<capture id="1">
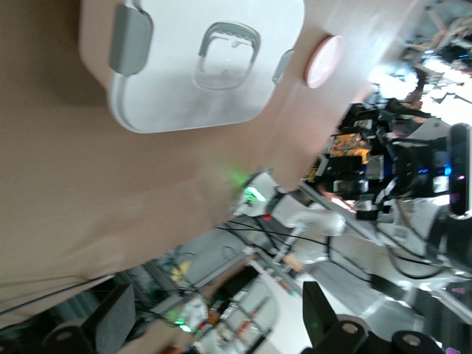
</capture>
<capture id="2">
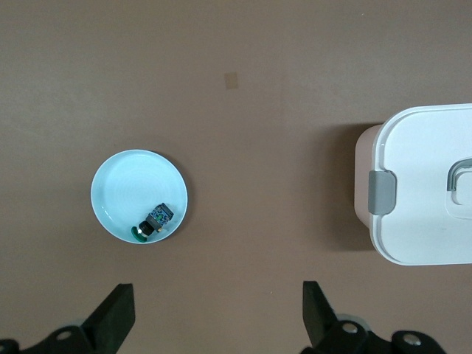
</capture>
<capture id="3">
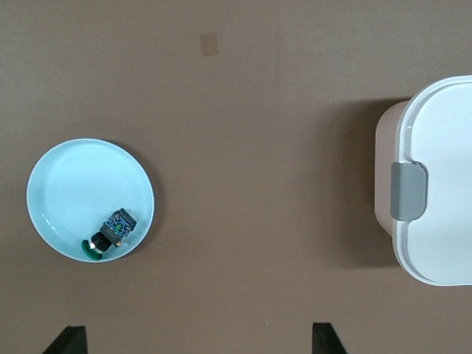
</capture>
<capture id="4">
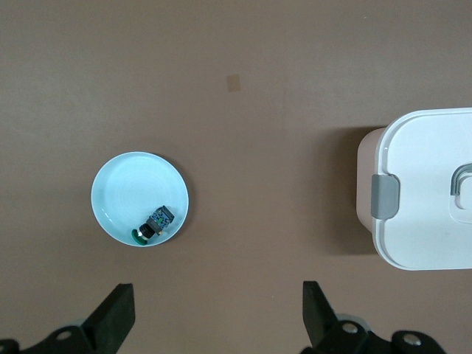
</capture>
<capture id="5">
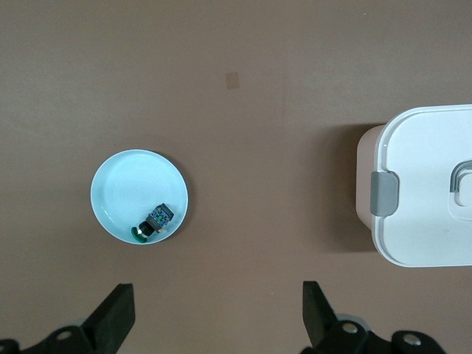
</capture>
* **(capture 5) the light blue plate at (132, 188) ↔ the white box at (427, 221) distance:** 49.9 cm
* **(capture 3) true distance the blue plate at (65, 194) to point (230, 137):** 25.9 cm
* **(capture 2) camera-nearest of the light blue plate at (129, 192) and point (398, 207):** point (398, 207)
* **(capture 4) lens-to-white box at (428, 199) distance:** 39.6 cm
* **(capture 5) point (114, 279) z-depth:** 58.8 cm
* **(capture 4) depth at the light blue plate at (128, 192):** 55.5 cm
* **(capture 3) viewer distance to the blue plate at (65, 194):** 55.8 cm
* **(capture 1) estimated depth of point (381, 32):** 120.7 cm
